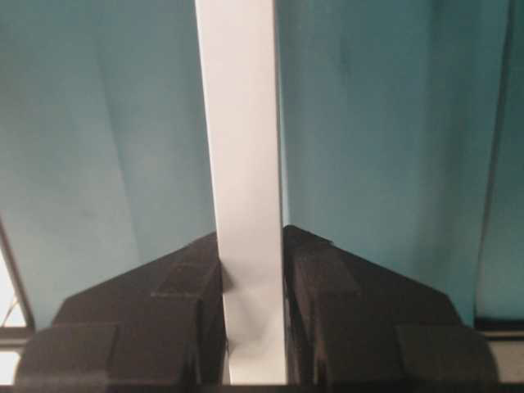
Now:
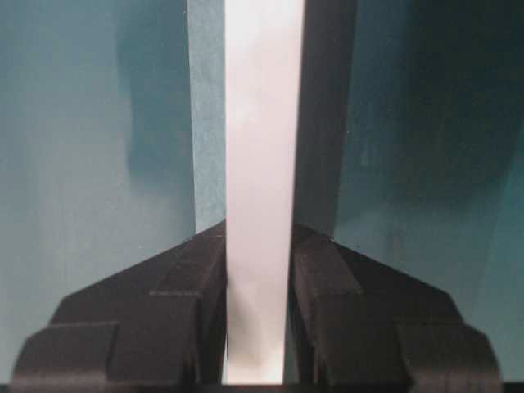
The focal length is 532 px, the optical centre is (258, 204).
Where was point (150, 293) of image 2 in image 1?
on the gripper
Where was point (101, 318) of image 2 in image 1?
on the gripper
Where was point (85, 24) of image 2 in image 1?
out of view
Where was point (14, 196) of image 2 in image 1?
[193, 49]
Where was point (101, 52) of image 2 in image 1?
out of view
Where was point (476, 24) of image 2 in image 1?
out of view
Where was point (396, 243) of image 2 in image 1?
[344, 53]
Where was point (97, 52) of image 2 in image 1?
out of view
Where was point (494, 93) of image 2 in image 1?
out of view
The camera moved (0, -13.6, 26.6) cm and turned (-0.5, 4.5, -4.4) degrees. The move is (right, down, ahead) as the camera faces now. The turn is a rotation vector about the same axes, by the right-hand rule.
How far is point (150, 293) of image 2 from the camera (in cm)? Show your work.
Match in image 1: it moves with the camera, so can't triangulate
Depth by eye ≈ 9.1 cm
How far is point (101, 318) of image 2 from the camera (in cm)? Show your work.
Match in image 1: it moves with the camera, so can't triangulate
Depth by eye ≈ 8.2 cm
